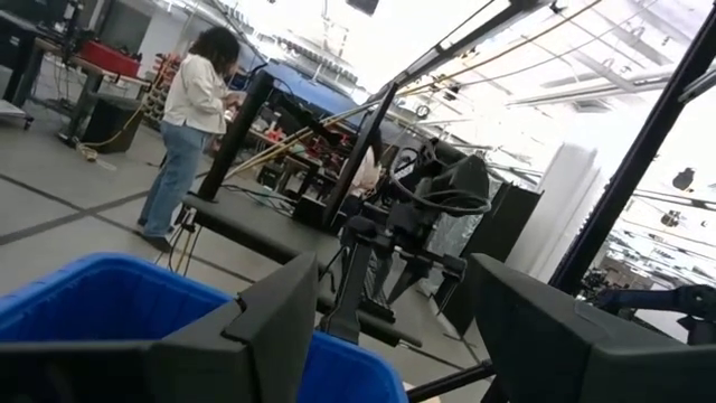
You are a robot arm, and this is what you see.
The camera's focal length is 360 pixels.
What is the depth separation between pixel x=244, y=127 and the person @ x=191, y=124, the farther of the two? 1.36 metres.
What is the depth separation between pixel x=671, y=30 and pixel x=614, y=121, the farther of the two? 1.07 metres.
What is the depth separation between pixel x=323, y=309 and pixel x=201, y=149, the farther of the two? 1.55 metres.
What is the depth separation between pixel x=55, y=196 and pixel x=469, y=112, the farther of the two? 2.35 metres.
